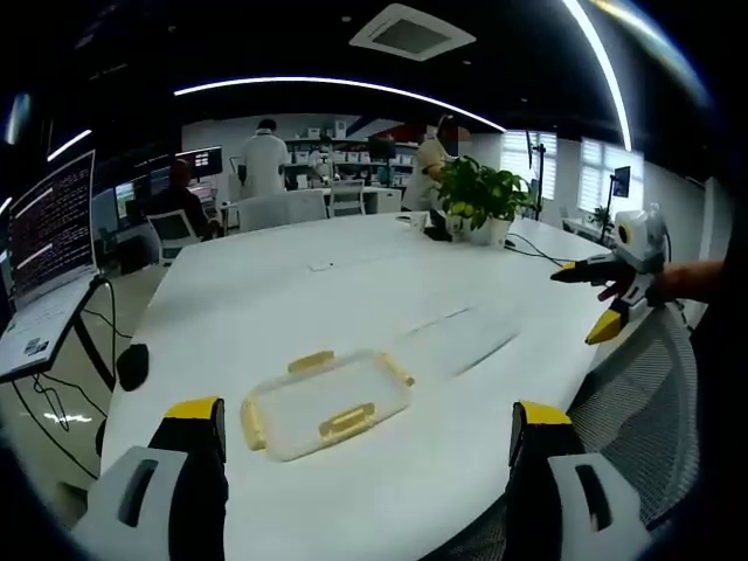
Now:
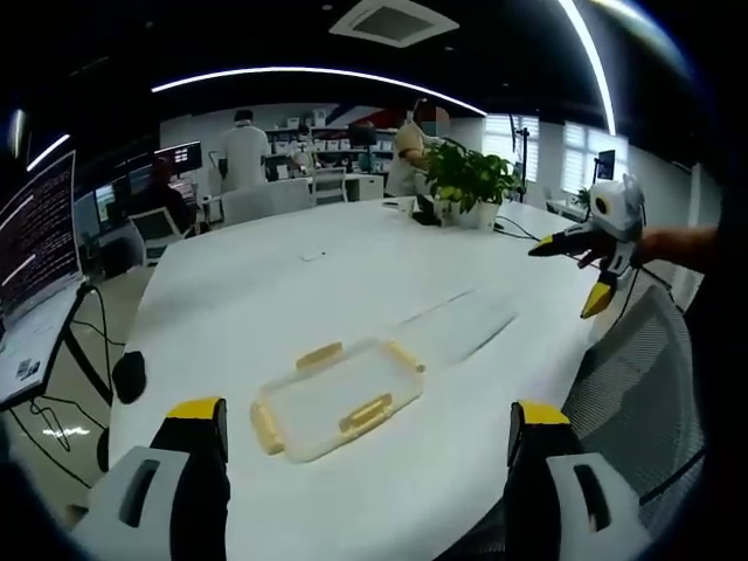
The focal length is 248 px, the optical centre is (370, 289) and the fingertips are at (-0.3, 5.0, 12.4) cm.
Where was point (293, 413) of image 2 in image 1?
[282, 414]
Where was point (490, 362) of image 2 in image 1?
[484, 380]
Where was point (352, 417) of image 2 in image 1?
[332, 422]
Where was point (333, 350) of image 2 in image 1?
[324, 357]
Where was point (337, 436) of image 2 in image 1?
[318, 439]
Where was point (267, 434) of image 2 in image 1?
[252, 430]
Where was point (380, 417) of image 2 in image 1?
[362, 425]
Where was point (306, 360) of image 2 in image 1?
[298, 365]
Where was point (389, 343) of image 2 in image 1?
[382, 354]
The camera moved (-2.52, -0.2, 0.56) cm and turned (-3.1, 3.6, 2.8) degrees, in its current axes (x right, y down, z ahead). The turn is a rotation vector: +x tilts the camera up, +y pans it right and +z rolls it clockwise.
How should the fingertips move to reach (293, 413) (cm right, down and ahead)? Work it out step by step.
Match in image 1: (282, 414)
Lens distortion: too large to triangulate
Estimated depth ~ 23.2 cm
Right of the camera ~ -8.2 cm
Down from the camera ~ 13.2 cm
From the fingertips = (right, down, depth) - fingertips = (-8.2, 13.2, 23.2) - (-0.3, 5.0, 12.4) = (-7.9, 8.2, 10.8) cm
If I closed now, would that point be between the fingertips? no
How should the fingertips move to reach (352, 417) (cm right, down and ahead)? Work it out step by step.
Match in image 1: (332, 422)
Lens distortion: large, but it has little effect on this depth
Without the rotation = (332, 422) rotated by (3.1, -3.6, -2.8) degrees = (323, 409)
Disparity in x = 323 - 352 = -29 px
Pixels from centre = 323 - 370 = -47 px
Depth = (focal length * move right - pixels from centre * move ahead) / disparity = (248 * (-2.52) - (-47) * 0.56) / (-29) = (-624.96 - (-26.32)) / (-29) = -598.64 / (-29) = 20.6 cm
Right of the camera ~ -1.7 cm
Down from the camera ~ 11.8 cm
From the fingertips = (right, down, depth) - fingertips = (-1.7, 11.8, 20.6) - (-0.3, 5.0, 12.4) = (-1.4, 6.8, 8.2) cm
If I closed now, would that point be between the fingertips? no
